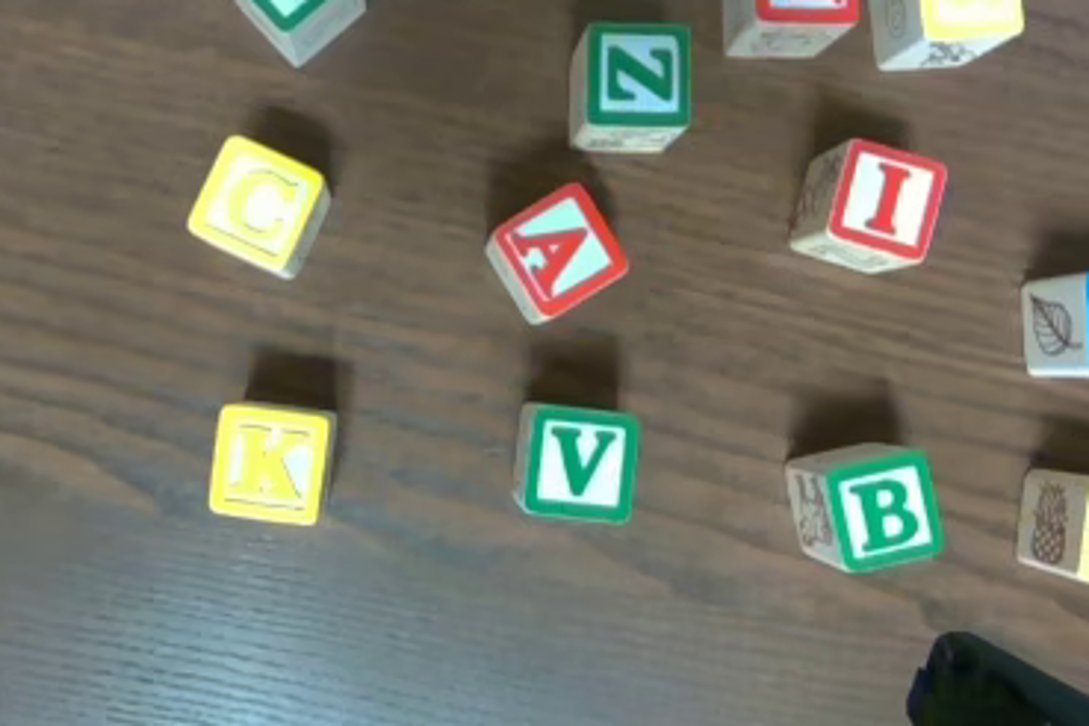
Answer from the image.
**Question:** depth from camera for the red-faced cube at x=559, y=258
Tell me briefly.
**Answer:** In camera coordinates, the red-faced cube at x=559, y=258 has a depth of 0.267 m.

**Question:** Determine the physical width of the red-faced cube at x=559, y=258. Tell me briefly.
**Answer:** The red-faced cube at x=559, y=258 is approximately 0.032 m in width.

